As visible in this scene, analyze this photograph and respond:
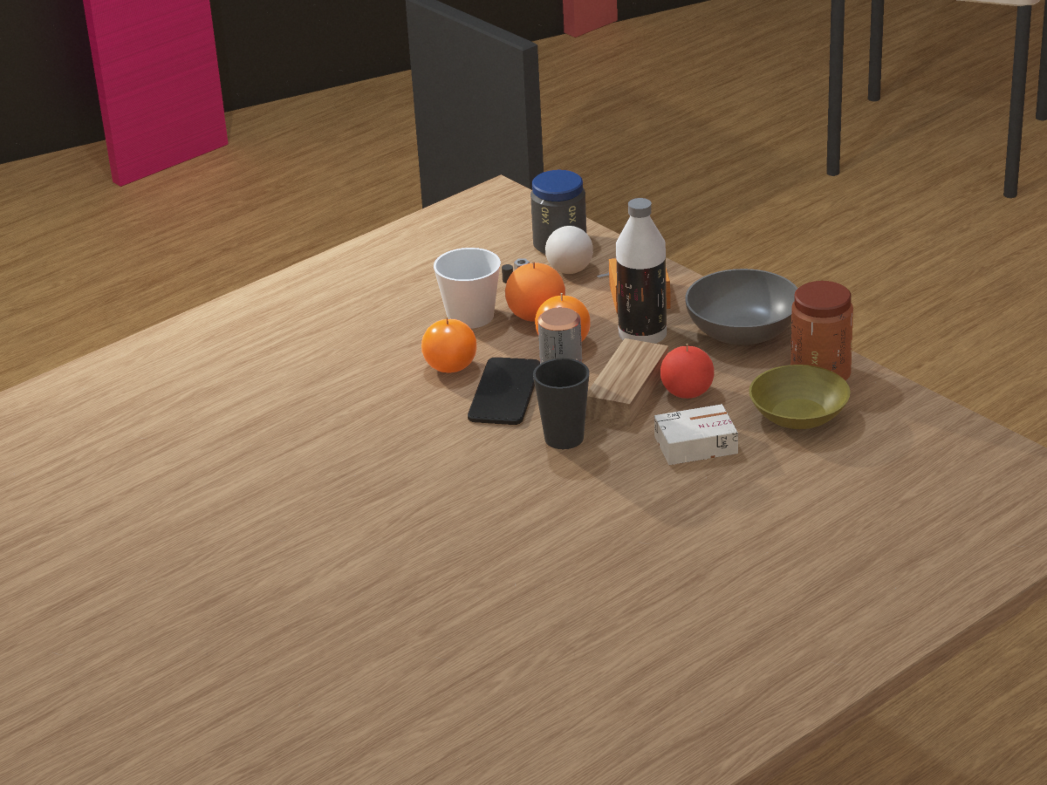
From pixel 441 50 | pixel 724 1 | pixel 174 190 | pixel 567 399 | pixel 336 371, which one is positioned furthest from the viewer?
pixel 724 1

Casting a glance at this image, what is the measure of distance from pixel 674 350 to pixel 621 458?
0.179 meters

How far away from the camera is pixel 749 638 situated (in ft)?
8.184

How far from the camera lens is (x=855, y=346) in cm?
430.1

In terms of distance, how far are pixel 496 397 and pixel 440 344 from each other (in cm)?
10.5

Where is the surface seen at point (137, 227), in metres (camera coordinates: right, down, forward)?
(-0.821, -0.352, 4.842)

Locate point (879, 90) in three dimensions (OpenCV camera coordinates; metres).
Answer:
(0.810, -0.687, 5.173)

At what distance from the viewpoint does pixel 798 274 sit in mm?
4540

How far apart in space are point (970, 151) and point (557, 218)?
6.595ft

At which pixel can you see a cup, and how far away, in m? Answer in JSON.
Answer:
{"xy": [468, 284], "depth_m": 3.025}

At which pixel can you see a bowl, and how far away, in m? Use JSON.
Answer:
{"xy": [799, 395], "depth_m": 2.885}

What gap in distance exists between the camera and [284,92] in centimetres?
533.8

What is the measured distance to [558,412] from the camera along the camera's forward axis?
9.136 feet

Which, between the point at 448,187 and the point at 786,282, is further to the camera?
the point at 448,187

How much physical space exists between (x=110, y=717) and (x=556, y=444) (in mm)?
679

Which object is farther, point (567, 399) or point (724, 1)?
point (724, 1)

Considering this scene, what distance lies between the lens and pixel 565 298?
2.998 metres

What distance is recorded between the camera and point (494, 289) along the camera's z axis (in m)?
3.057

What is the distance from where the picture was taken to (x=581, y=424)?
2810mm
